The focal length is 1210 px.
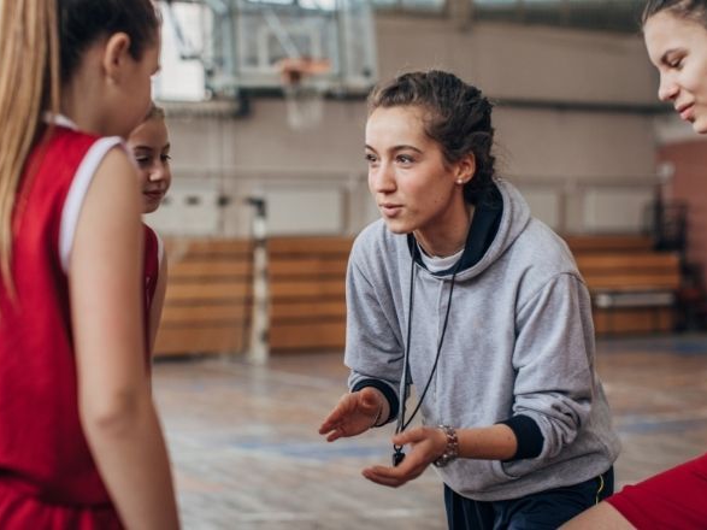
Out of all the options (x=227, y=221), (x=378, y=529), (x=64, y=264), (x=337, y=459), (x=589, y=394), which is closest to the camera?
(x=64, y=264)

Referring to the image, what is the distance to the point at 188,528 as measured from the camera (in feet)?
17.3

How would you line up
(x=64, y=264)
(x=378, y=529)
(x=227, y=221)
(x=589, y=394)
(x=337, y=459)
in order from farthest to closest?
1. (x=227, y=221)
2. (x=337, y=459)
3. (x=378, y=529)
4. (x=589, y=394)
5. (x=64, y=264)

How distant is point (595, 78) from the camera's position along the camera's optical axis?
16986mm

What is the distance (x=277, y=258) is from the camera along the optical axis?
14976mm

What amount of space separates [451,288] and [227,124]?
12375 mm

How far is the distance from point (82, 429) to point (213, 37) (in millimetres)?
12251

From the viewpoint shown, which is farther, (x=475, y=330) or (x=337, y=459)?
(x=337, y=459)

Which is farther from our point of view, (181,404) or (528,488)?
(181,404)

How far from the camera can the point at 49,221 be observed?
4.90ft

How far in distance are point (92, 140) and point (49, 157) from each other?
0.06 m

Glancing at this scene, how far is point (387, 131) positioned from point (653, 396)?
775 cm

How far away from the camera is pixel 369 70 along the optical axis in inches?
547

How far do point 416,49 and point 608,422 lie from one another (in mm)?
13439

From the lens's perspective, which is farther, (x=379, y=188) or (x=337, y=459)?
(x=337, y=459)

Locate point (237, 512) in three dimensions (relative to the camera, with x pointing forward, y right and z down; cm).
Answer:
(552, -53, 113)

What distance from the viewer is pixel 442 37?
15.8 metres

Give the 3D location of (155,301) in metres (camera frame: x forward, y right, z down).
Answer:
(2.45, -0.40, 0.07)

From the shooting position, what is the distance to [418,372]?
8.56ft

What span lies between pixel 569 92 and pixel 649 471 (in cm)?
1107

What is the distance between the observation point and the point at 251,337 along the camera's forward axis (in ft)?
47.3

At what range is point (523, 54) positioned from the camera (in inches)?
645

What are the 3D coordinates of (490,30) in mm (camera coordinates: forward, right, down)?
(16142, 1831, -3124)
